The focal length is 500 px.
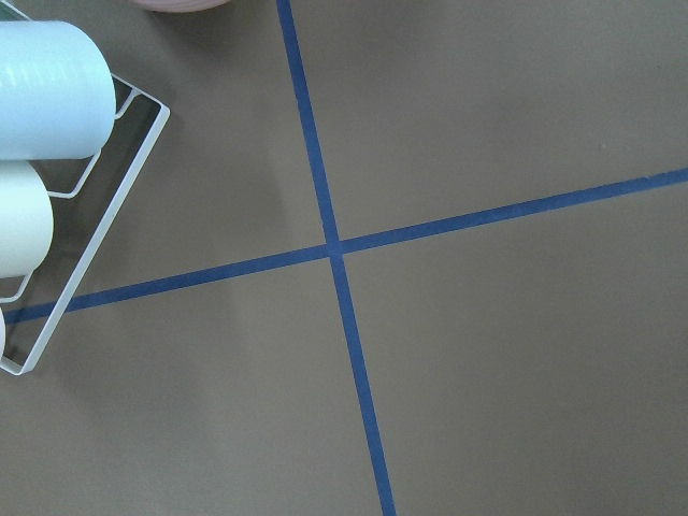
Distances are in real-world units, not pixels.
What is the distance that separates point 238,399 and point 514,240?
0.236 meters

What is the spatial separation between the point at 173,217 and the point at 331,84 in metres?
0.153

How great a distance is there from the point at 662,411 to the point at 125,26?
0.486 metres

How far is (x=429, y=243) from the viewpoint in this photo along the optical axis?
36.6 centimetres

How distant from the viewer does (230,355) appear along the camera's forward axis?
37.5cm

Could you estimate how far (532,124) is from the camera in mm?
360

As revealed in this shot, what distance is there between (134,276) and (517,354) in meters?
0.290

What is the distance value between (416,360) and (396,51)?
0.226m

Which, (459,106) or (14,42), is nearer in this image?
(14,42)

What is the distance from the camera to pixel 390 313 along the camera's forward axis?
369mm

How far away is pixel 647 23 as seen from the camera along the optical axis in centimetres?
35.4

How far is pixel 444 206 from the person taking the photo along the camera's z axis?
14.37 inches

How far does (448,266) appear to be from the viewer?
1.201ft

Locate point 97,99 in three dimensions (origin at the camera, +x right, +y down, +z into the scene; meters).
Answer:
(-0.133, -0.087, 0.269)

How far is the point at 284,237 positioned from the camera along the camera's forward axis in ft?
1.214

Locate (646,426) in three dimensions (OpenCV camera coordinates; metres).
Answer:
(0.221, 0.121, 0.364)

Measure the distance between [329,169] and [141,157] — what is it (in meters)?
0.139

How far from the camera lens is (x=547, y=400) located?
367 mm

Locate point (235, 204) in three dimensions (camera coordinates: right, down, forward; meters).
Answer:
(-0.080, -0.042, 0.370)

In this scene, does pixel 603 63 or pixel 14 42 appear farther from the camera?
pixel 603 63

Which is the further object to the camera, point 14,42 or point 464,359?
point 464,359
